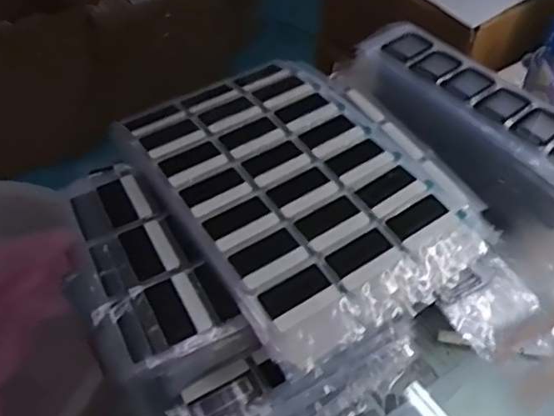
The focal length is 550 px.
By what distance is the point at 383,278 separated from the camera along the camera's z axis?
424mm

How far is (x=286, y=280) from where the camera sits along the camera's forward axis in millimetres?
417

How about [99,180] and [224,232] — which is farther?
[99,180]

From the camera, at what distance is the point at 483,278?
19.19 inches

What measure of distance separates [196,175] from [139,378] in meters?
0.178

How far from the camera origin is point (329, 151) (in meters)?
0.500

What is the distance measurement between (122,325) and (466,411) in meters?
0.298

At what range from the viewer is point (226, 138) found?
51.5 centimetres

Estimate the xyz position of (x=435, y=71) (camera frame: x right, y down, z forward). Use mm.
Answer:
(161, -139, 559)

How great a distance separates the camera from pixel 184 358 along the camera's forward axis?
0.405 m

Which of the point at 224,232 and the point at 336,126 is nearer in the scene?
the point at 224,232

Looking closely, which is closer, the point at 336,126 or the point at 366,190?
the point at 366,190

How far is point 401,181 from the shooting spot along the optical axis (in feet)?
1.550

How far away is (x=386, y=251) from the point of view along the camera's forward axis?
0.432m

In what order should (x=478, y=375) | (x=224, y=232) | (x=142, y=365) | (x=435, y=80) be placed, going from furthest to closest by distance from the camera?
(x=435, y=80), (x=478, y=375), (x=224, y=232), (x=142, y=365)

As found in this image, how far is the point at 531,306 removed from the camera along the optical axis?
491mm

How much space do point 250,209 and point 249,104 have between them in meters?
0.139

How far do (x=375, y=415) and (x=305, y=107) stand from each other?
0.289m

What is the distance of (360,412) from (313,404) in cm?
4.6

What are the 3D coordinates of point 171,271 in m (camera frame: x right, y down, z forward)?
(-0.083, 0.050, 0.439)

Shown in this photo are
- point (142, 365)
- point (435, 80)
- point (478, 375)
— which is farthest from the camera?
point (435, 80)

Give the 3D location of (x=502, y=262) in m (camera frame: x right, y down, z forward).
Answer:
(0.210, 0.050, 0.508)

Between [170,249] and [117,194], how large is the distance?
8.9 cm
